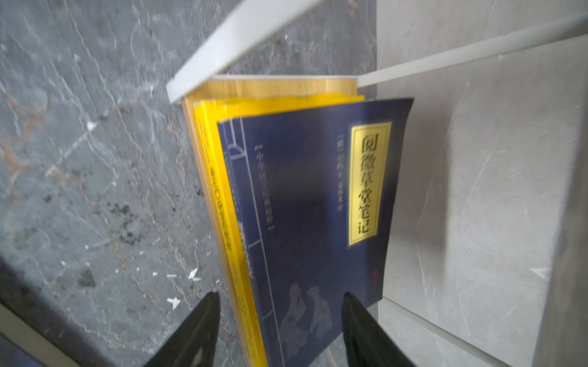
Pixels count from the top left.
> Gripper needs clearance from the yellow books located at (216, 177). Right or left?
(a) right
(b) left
(a) right
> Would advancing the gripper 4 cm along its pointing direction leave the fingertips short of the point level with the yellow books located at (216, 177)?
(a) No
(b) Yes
(b) Yes
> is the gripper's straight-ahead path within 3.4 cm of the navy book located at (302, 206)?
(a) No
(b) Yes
(b) Yes
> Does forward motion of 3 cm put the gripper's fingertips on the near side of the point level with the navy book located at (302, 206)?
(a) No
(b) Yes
(b) Yes
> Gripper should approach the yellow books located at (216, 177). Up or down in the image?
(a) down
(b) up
(b) up
